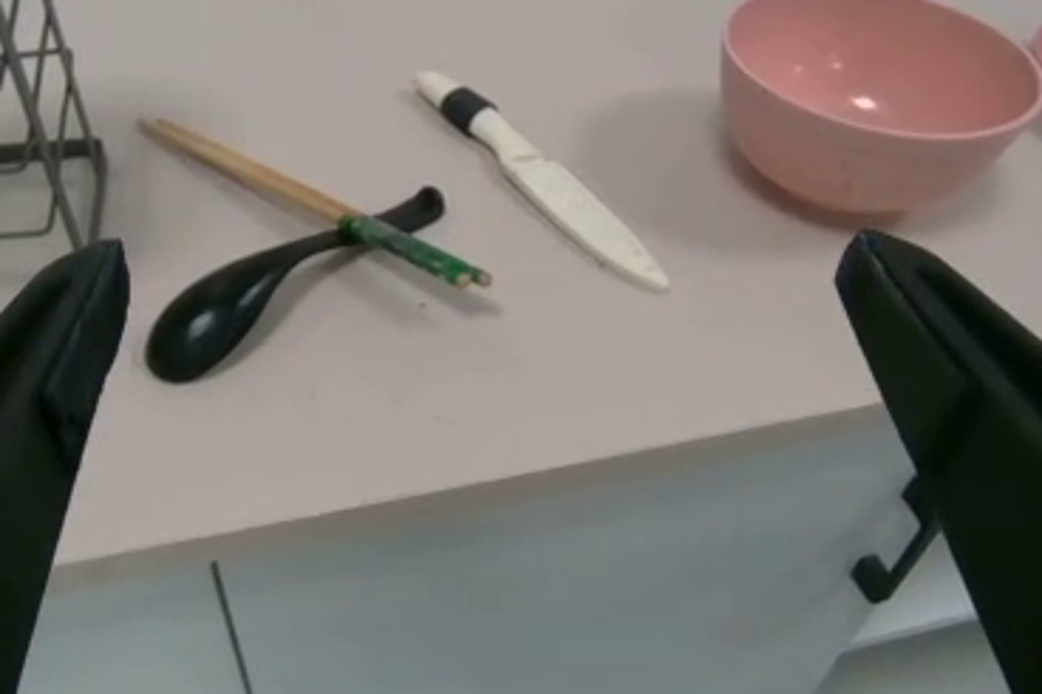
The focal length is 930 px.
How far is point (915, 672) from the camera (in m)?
0.943
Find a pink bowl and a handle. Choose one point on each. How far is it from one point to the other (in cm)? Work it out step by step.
Pink bowl: pixel (884, 94), depth ≈ 50.1 cm
Handle: pixel (876, 579), depth ≈ 52.1 cm
Offset in the image plane ≈ 26.9 cm
Depth offset = 52.1 − 50.1 = 2.0 cm
Distance = √(offset in the image plane² + depth offset²) = √(26.9² + 2.0²) = 27.0 cm
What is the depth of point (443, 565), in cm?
39.8
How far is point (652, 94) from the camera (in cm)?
54.5
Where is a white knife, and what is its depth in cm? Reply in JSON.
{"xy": [536, 174], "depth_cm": 47.2}
